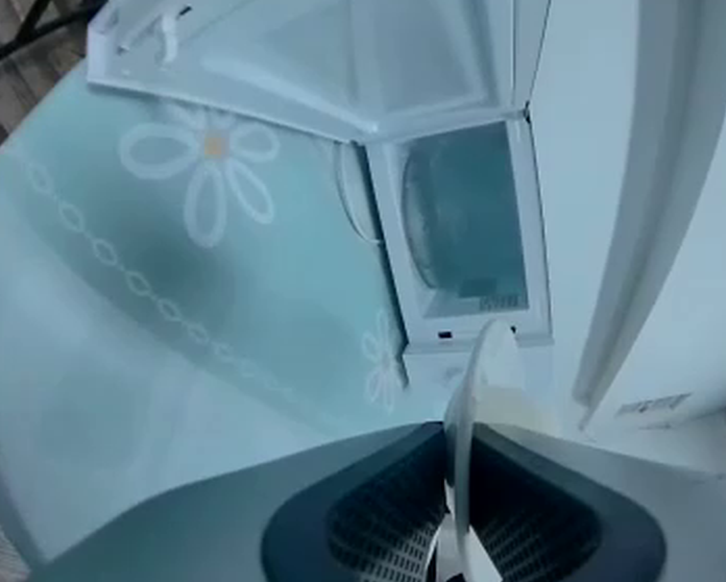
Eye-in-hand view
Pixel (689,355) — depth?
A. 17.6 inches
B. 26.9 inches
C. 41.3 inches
C.
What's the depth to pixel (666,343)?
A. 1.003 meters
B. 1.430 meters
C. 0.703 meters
A.
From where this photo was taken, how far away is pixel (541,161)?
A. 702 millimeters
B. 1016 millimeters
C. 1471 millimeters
A.
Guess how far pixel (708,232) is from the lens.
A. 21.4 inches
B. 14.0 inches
A.
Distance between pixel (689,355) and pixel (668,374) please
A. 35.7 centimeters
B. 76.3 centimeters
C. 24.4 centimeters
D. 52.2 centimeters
C.
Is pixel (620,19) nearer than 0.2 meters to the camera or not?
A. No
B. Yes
A.
